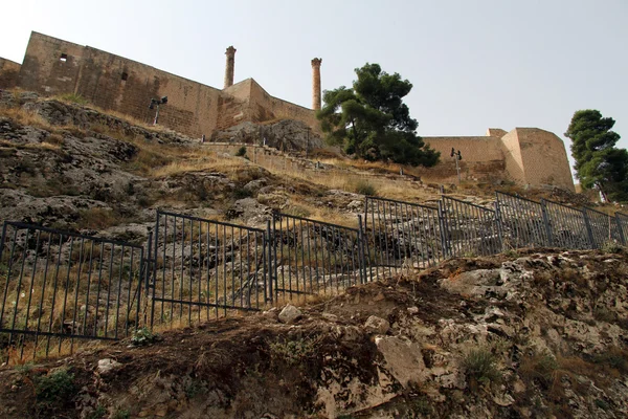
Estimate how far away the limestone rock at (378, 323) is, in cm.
537.9
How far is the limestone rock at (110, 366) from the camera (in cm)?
424.2
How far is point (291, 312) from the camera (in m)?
5.55
